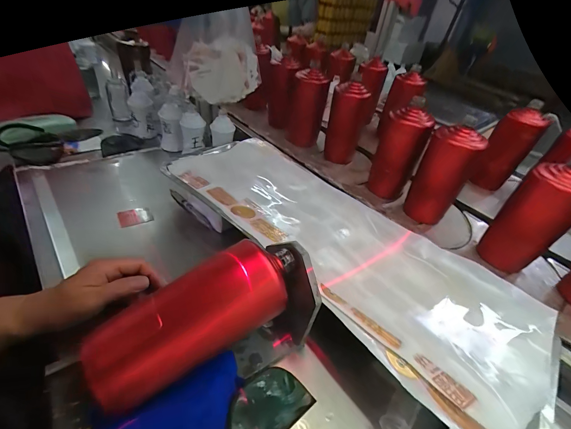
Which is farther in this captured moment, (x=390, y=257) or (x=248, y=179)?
(x=248, y=179)

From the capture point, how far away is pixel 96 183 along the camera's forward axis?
1.756 ft

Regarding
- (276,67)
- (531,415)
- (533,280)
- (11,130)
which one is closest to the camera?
(531,415)

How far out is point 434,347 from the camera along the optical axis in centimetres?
31.4

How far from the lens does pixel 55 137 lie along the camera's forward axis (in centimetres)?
57.4

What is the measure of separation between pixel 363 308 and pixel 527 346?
0.614ft

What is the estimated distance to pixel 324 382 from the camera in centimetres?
33.1

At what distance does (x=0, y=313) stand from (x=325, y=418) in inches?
13.48

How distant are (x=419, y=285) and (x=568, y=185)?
243 millimetres

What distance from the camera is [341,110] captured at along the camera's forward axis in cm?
64.1

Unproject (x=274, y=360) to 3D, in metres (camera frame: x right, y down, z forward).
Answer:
(-0.013, 0.172, 0.334)

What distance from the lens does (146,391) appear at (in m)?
0.232

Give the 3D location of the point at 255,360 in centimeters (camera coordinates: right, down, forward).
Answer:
(-3.5, 16.9, 32.8)

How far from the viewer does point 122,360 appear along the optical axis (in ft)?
0.740

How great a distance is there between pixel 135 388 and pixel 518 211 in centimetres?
54.3

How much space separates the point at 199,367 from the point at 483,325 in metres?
0.327

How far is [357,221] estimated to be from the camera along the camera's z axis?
462mm

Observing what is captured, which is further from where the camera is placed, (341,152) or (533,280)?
(341,152)

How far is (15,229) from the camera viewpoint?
1.024 metres

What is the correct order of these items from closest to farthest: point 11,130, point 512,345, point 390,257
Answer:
point 512,345, point 390,257, point 11,130

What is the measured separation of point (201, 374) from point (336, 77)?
78.5 cm

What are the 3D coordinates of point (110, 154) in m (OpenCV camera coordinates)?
(-0.372, -0.127, 0.592)

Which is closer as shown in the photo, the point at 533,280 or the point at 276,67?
the point at 533,280
